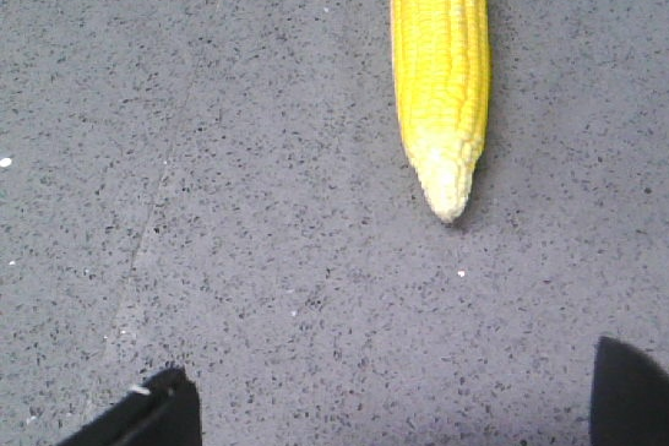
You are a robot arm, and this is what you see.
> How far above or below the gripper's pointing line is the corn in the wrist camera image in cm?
5 centimeters up.
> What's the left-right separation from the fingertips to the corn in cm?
From here, 2 centimeters to the right.
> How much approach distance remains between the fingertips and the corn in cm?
That'd be 19 centimeters.
